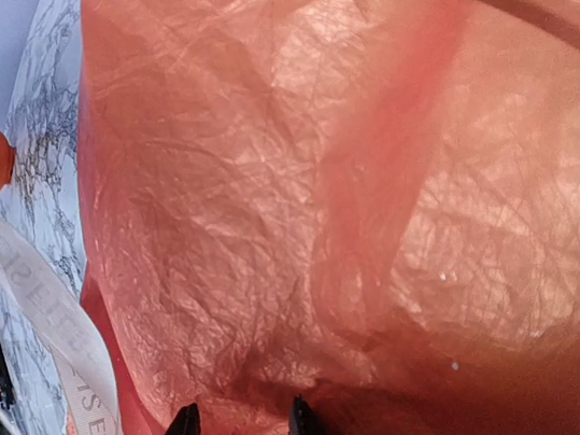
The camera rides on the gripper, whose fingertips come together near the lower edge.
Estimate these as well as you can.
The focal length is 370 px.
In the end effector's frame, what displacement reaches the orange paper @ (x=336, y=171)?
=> 2.2 cm right, 6.3 cm up and 2.1 cm forward
